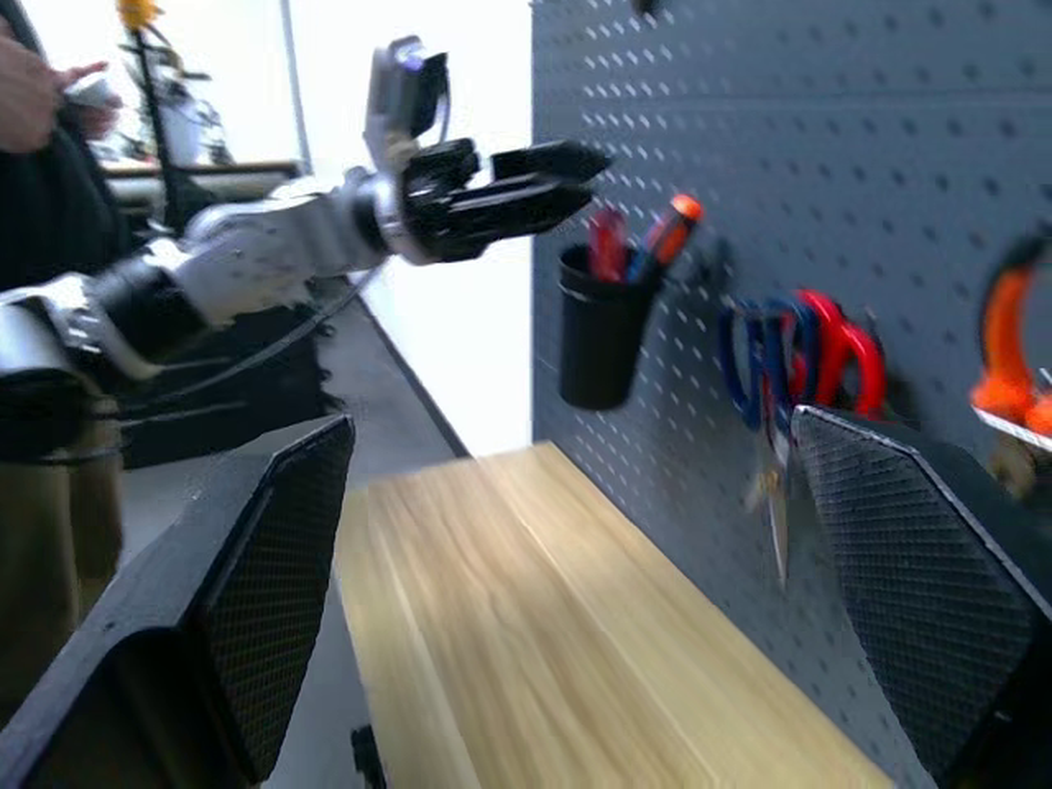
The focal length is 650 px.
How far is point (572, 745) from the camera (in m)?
0.427
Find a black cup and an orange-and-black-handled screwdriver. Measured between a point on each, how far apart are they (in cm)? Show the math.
Black cup: pixel (604, 313), depth ~ 45.7 cm
Orange-and-black-handled screwdriver: pixel (666, 239), depth ~ 43.9 cm
Gap across the image ~ 6.3 cm
Depth gap = 45.7 - 43.9 = 1.8 cm
Straight-line distance = sqrt(gap across the image**2 + depth gap**2) = sqrt(6.3**2 + 1.8**2) = 6.6 cm
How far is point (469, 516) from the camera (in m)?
0.667
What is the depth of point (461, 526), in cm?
65.3
